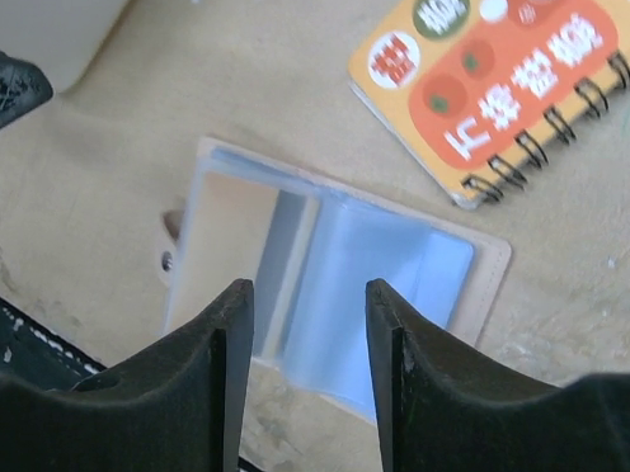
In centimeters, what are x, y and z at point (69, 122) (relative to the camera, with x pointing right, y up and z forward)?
(-14.9, 6.9, 30.0)

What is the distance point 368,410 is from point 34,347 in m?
0.25

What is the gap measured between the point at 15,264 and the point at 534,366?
33.4cm

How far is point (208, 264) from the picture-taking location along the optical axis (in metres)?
0.25

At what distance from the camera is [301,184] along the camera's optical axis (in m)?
0.24

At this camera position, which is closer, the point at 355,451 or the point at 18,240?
the point at 355,451

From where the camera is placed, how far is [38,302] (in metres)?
0.34

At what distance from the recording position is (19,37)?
0.23 m

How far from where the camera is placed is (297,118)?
0.23 m

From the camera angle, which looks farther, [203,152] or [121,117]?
[121,117]

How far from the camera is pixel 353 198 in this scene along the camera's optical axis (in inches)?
8.93

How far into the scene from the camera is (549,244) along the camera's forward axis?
19.6 cm

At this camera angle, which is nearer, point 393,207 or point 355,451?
point 393,207

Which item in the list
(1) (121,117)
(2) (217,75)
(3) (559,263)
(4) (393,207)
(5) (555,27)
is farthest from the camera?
(1) (121,117)

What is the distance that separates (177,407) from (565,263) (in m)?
0.17

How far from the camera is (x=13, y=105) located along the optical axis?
0.535 feet

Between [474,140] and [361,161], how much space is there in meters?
0.05

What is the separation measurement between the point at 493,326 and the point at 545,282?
0.094 feet

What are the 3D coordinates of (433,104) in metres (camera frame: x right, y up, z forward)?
(0.047, 0.052, 0.196)

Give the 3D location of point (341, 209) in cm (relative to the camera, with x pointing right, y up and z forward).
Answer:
(1.2, 1.2, 22.8)

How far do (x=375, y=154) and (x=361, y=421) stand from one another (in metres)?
0.13

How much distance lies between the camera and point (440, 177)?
19.9 cm

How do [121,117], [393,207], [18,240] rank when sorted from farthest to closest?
[18,240] → [121,117] → [393,207]
